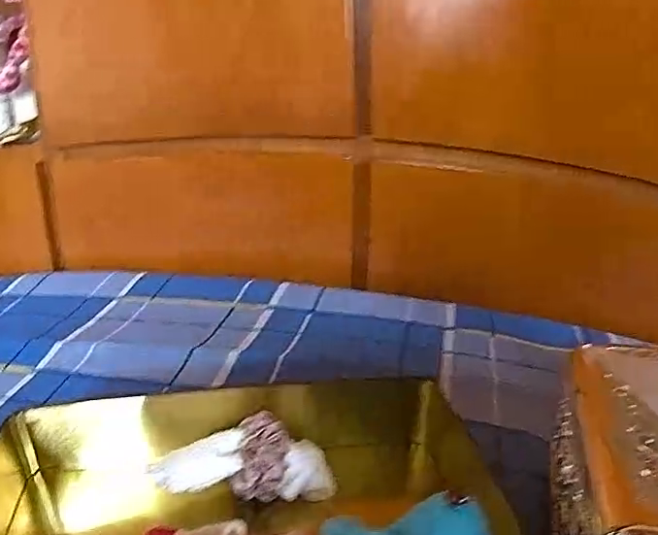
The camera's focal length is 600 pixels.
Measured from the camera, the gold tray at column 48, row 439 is 33.9 cm away.
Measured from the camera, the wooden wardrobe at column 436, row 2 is 53.5 cm away.
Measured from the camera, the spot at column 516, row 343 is 53.5 cm away.
